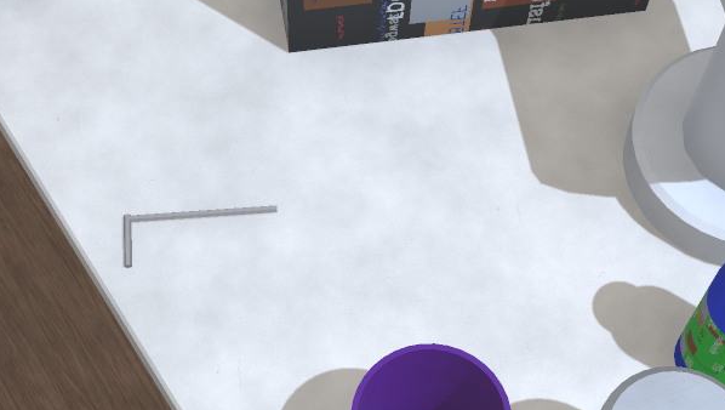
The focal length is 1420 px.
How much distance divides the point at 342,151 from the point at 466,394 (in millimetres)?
182

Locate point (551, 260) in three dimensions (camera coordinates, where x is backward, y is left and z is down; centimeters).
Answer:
(-78.5, -10.4, 3.1)

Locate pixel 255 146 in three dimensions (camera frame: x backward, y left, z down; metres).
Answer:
(-0.814, 0.061, -0.034)

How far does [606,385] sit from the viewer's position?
75.2 cm

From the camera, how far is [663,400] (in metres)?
0.632

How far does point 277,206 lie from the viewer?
79.2cm

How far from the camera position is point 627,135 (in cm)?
80.7

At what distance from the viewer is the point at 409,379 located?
2.284ft

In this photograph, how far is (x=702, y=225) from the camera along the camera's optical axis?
2.494ft

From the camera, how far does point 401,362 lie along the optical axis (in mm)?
680

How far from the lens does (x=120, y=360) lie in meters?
1.711

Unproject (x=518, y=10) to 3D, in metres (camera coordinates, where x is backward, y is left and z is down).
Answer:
(-0.842, -0.093, -0.116)

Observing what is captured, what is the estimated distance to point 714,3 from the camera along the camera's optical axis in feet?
2.852

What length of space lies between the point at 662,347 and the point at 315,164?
0.716 feet

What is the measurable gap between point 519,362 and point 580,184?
11.5 centimetres
